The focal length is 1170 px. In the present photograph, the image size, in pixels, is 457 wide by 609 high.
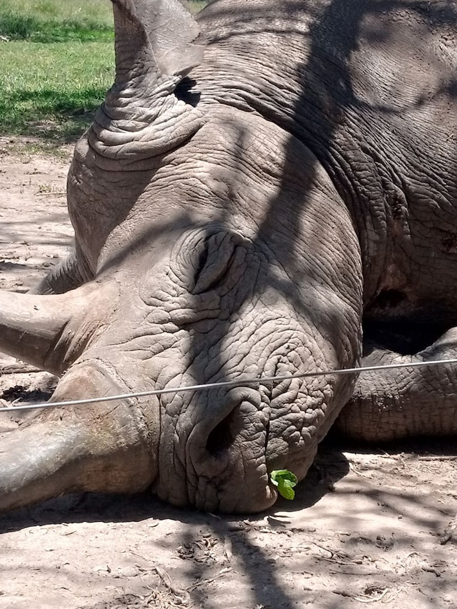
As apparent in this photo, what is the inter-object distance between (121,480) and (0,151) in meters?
7.54

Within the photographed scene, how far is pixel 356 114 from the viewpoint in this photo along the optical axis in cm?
503

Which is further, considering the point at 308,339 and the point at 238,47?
the point at 238,47

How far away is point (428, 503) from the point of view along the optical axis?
433 cm

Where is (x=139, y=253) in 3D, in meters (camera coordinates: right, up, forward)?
(-0.32, 0.18, 4.22)

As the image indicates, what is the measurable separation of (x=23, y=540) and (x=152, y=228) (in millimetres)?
1231

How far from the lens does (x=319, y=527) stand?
13.3 ft

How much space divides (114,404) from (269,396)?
54 cm

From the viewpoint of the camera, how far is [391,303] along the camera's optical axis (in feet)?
17.4

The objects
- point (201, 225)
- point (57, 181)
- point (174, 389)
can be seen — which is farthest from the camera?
point (57, 181)

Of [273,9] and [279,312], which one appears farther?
[273,9]

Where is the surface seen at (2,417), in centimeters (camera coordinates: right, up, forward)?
(-98, -49, 506)

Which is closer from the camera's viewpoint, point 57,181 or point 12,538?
point 12,538

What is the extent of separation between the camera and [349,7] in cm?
537

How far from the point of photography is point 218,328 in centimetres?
395

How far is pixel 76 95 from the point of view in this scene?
1440 cm

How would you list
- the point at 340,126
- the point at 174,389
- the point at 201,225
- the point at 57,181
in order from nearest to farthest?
the point at 174,389
the point at 201,225
the point at 340,126
the point at 57,181

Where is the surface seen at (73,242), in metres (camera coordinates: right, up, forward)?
(-1.03, 0.41, 7.78)

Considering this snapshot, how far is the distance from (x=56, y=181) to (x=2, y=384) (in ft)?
15.1

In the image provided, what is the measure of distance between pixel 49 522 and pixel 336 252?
154 centimetres

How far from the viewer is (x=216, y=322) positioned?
3.96 metres

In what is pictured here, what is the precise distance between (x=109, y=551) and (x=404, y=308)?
2.13m

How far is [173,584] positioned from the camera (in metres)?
3.55
